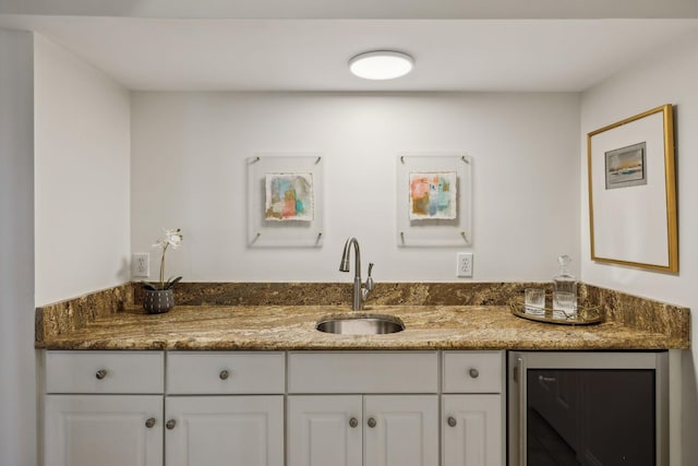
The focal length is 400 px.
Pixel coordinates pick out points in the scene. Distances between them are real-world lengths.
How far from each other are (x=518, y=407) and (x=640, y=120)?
1.28 metres

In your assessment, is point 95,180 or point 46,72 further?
point 95,180

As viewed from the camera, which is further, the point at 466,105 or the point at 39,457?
the point at 466,105

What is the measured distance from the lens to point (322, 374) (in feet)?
5.00

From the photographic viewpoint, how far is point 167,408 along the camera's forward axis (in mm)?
1528

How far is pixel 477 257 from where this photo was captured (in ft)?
7.04

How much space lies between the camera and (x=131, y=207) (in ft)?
7.03

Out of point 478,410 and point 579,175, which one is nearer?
point 478,410

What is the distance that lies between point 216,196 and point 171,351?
89 centimetres

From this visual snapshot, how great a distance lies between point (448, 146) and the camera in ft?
7.02

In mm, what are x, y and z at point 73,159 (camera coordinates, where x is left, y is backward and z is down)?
(1174, -1704, -312)

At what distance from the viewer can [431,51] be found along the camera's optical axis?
5.38ft

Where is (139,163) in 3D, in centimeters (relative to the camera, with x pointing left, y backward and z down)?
(112, -214, -37)

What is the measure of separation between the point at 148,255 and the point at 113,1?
1224 mm

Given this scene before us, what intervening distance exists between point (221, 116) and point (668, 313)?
221 cm

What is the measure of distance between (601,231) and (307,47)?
1620 mm

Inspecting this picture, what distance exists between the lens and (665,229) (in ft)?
5.10

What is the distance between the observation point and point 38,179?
1.51 meters

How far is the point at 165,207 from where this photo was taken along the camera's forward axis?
2.14 m

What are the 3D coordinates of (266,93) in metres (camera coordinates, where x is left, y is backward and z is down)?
(0.44, -2.13, -0.75)

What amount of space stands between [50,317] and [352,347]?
1169 mm
